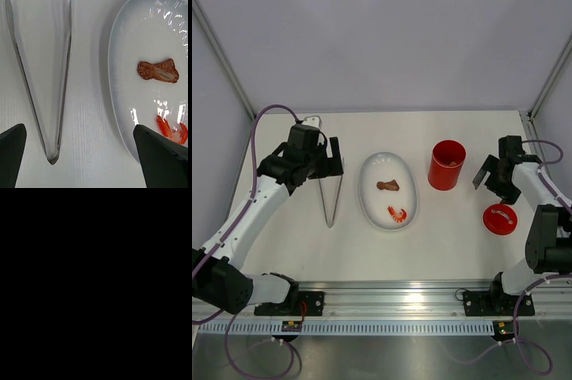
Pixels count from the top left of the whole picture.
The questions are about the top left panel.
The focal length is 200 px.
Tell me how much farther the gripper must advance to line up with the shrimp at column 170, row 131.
Roughly 0.121 m ahead of the tips.
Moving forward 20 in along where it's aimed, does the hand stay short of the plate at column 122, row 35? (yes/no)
No
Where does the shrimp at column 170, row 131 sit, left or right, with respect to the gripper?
Easy: right.
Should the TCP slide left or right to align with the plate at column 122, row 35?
Easy: right.
